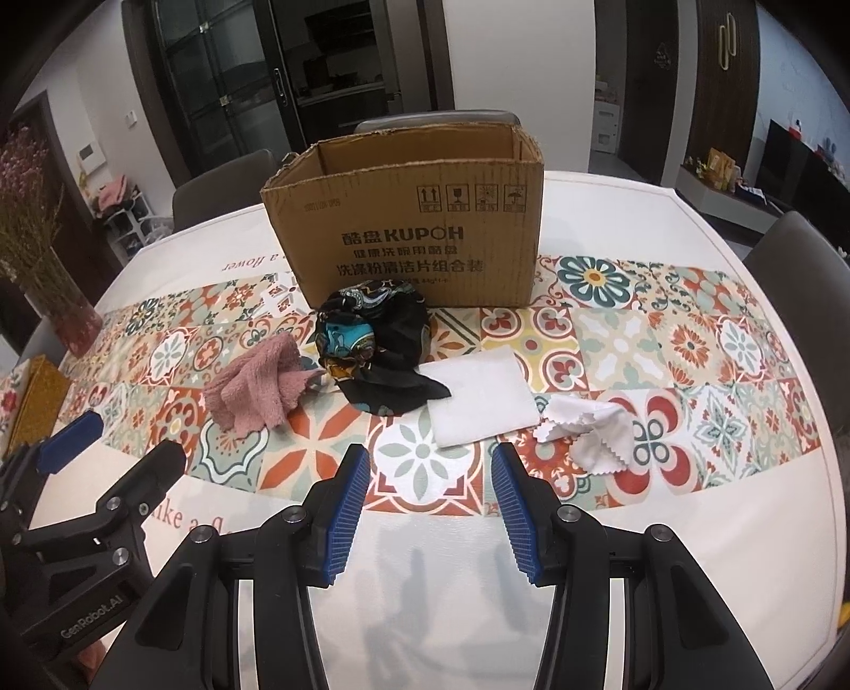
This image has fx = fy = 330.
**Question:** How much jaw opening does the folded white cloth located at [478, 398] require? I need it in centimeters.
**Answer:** roughly 8.1 cm

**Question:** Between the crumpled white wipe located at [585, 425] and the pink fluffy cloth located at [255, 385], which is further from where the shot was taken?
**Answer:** the pink fluffy cloth

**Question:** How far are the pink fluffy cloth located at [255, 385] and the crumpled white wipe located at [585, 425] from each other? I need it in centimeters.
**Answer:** roughly 25.3 cm

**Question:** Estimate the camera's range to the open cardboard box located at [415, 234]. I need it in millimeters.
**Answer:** roughly 252 mm

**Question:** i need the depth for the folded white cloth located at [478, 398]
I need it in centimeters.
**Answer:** roughly 25.3 cm

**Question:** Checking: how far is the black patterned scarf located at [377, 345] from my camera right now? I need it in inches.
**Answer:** roughly 11.0 in

